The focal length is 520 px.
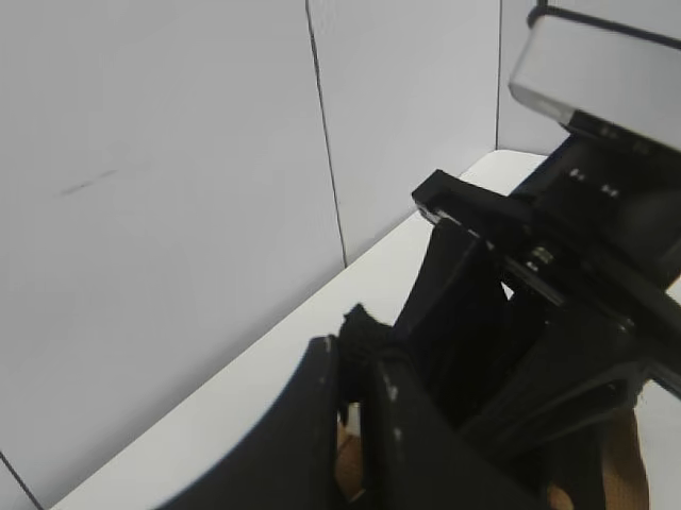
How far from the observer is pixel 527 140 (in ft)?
2.831

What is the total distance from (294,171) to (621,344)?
429 millimetres

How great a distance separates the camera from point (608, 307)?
16.4 centimetres

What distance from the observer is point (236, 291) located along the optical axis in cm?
53.3

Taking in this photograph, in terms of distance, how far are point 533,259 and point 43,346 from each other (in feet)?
1.211

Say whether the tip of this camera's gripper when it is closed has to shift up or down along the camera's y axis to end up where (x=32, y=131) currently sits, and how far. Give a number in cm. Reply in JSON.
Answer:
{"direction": "up", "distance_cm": 10.3}

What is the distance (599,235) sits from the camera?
0.173 meters

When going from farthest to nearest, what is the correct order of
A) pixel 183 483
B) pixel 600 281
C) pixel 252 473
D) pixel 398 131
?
1. pixel 398 131
2. pixel 183 483
3. pixel 600 281
4. pixel 252 473

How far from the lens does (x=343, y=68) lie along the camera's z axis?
0.564 m

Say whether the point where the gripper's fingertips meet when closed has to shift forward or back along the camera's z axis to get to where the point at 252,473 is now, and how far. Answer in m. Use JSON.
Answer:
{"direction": "back", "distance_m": 0.052}

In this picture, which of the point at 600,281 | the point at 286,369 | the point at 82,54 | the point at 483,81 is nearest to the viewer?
the point at 600,281

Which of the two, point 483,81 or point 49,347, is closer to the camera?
point 49,347

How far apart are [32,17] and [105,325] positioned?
0.765 ft

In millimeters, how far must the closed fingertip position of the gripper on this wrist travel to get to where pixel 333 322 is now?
448

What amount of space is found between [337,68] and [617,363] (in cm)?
46.6

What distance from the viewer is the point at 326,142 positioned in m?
0.575

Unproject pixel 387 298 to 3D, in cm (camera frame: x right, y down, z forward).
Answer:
(5.3, 6.8, 58.9)

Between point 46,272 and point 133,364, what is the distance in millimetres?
121

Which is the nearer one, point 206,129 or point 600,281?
point 600,281

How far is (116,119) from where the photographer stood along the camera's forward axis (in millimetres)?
393

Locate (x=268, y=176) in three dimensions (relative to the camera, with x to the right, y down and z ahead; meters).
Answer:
(-0.072, -0.061, 0.525)

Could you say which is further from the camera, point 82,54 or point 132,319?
point 132,319

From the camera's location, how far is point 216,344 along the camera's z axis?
532mm

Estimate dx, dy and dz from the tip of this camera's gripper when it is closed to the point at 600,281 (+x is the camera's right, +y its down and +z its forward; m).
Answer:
(0.080, -0.018, 0.046)

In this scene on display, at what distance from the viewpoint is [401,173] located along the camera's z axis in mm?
702

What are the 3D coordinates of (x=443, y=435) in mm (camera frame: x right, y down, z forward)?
(15, 30, 79)
